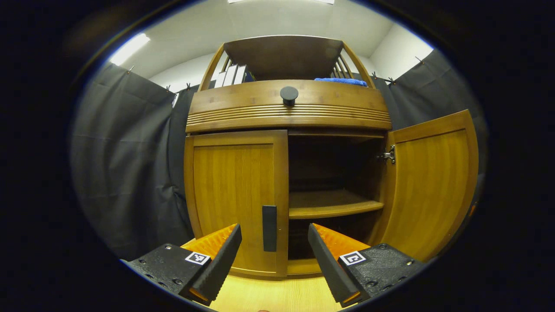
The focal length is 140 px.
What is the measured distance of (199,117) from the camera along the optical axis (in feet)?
1.044

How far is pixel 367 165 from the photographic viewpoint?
39.4 centimetres

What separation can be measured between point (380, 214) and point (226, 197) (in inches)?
16.76

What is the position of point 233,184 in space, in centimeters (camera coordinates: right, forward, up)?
(-9.8, 30.6, -7.0)

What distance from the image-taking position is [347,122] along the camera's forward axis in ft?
0.928

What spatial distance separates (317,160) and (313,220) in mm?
362

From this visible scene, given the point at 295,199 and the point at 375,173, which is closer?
the point at 375,173

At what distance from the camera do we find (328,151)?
2.063 feet

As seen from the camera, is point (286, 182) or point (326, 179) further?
point (326, 179)

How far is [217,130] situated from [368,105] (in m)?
0.396

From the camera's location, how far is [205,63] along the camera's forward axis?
966 mm

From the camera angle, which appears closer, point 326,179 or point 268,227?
point 268,227

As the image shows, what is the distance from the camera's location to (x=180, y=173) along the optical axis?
2.977 ft

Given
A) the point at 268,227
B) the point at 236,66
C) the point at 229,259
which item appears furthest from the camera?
the point at 236,66

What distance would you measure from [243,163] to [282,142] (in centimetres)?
10.2

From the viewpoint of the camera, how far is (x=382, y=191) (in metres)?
0.298

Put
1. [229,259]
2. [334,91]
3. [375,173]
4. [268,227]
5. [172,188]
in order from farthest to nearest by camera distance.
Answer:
[172,188] > [375,173] > [334,91] > [268,227] > [229,259]

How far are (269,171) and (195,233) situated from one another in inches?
12.39

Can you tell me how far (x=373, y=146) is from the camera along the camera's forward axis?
0.352 meters

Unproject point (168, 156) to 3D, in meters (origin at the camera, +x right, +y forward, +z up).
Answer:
(-0.885, 0.894, 0.016)

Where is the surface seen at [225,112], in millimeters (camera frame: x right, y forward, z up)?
(-128, 314, 131)

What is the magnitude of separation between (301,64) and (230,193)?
2.631 feet

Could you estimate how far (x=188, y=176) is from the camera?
1.021 feet
